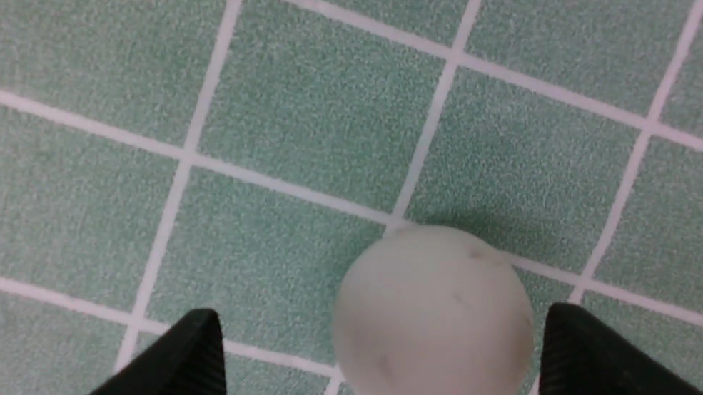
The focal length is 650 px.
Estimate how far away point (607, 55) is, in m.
0.145
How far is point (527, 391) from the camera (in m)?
0.163
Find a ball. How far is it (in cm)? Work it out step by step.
Location: (432, 313)
Opposite edges: (332, 329), (532, 329)
Span in pixels = 532 - 332 = 200 px
Real span: about 3.9 cm
Distance from the camera = focal length * real span / span in pixels = 650 * 3.9 / 200 = 12.7 cm
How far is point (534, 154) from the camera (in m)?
0.149
